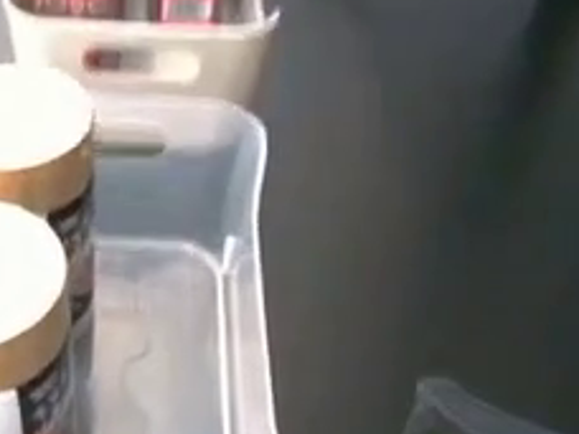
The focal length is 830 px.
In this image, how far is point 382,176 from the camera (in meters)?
0.49

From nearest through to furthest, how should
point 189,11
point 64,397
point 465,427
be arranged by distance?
point 465,427, point 64,397, point 189,11

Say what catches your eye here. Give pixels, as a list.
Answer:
- clear plastic tray [242,300]

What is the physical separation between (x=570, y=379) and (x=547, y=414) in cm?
2.6

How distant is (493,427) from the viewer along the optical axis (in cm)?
9.3

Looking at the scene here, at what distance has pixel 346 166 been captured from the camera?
49.0 centimetres

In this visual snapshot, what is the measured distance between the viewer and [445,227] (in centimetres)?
46.5

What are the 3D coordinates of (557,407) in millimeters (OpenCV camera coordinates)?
(115, 85, 390)

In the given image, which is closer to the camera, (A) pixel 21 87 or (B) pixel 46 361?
(B) pixel 46 361

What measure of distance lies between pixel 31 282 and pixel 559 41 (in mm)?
488

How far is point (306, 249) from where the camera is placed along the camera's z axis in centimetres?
43.4

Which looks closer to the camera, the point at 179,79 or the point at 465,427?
the point at 465,427

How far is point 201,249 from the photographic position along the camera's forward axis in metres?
0.41

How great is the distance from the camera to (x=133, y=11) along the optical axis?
1.470 feet

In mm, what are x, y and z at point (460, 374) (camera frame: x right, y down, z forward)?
(75, 72, 393)

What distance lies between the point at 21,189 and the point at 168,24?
0.549 feet

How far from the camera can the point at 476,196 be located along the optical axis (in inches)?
19.23

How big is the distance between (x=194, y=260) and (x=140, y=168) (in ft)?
0.20
